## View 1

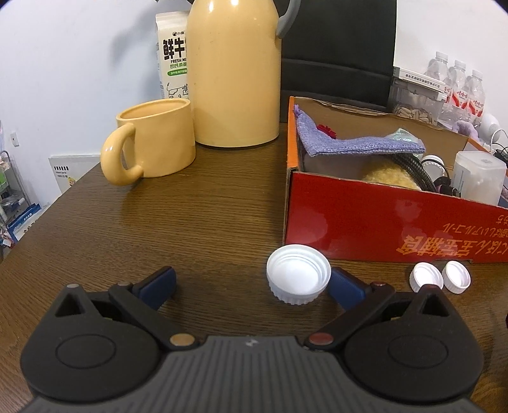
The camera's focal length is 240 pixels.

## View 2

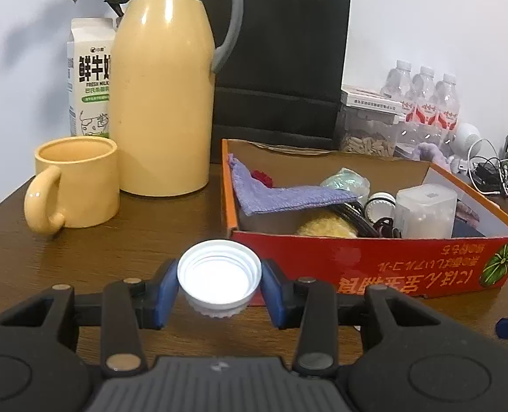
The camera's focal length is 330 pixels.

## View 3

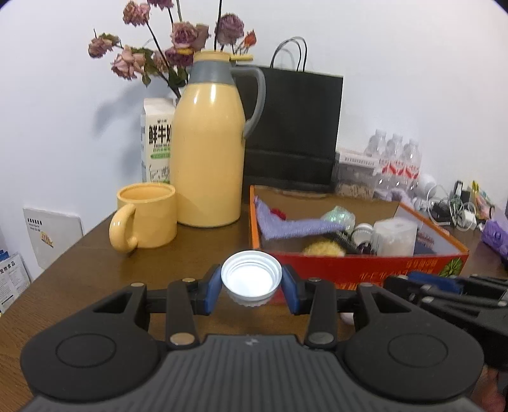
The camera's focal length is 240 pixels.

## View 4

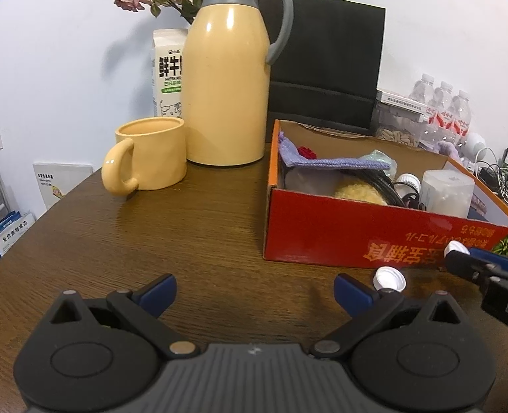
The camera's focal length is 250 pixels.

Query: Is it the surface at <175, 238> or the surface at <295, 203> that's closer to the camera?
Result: The surface at <295, 203>.
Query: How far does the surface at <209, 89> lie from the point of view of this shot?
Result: 31 centimeters.
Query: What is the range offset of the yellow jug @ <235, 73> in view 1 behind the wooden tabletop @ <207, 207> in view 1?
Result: 4 centimeters.
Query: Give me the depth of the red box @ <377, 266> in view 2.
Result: 24 centimeters.
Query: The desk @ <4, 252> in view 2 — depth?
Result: 25 centimeters.
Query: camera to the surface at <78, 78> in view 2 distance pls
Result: 40 centimeters.
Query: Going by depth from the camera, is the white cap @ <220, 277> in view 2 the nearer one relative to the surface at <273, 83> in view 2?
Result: Yes.
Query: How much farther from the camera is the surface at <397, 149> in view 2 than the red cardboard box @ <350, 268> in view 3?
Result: 35 centimeters.
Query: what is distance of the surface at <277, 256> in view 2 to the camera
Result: 23 centimeters.
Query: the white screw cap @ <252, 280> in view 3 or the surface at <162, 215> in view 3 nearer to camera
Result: The white screw cap @ <252, 280> in view 3.
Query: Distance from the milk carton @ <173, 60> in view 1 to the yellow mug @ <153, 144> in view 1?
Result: 22 centimeters.
